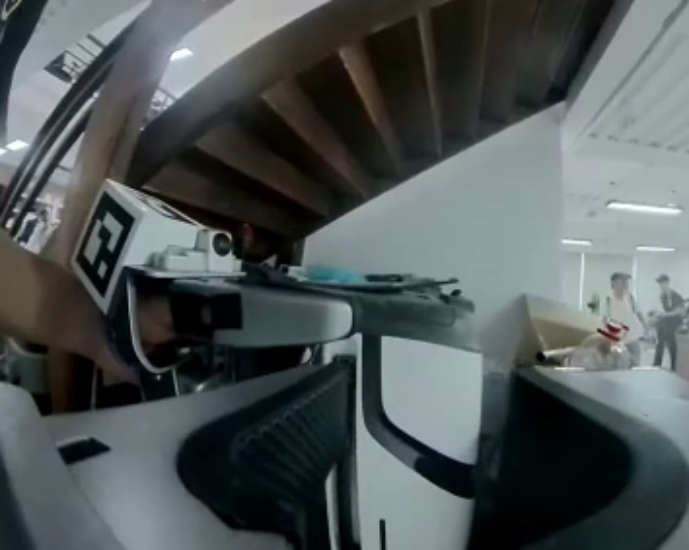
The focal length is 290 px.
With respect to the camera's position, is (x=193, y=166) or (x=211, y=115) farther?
(x=193, y=166)

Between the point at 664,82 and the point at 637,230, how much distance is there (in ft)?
13.134

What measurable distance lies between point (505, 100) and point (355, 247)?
1352 mm

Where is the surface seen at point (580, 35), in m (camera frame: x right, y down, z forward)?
(1.195, -1.285, 0.887)

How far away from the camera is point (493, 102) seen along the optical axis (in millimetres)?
1379

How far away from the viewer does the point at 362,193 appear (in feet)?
5.999

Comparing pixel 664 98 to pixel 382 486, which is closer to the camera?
pixel 382 486

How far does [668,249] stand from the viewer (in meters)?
3.087

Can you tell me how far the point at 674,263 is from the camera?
3133mm

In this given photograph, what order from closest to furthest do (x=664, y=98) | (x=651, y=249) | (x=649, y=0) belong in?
(x=649, y=0)
(x=664, y=98)
(x=651, y=249)

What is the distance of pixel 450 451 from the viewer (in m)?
0.592

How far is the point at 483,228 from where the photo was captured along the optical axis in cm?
170.3

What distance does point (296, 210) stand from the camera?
6.445ft

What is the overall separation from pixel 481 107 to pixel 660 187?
3.244 m

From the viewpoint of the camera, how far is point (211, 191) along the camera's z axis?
130.8cm

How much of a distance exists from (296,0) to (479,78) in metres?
0.887

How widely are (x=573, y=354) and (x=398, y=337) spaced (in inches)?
40.94

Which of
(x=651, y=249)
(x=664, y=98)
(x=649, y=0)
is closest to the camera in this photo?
(x=649, y=0)

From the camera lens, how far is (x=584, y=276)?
4601 millimetres

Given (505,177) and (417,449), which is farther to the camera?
(505,177)

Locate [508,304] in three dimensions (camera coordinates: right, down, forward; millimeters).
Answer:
(1026, 222, 1685)

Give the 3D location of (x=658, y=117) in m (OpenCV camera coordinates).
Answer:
(2.450, -1.203, 1.220)

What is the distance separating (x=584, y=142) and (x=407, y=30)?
2.290 meters
